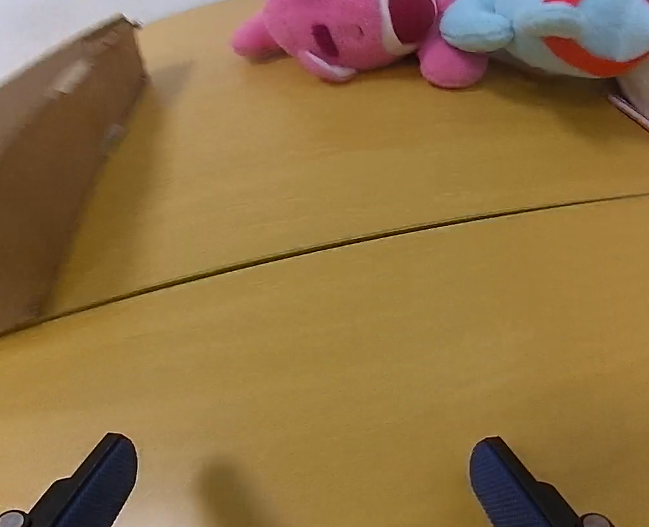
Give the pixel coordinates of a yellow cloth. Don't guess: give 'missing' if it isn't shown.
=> missing
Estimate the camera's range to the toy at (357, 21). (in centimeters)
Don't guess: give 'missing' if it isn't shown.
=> 25.0
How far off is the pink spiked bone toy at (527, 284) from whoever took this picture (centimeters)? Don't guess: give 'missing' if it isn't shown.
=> missing
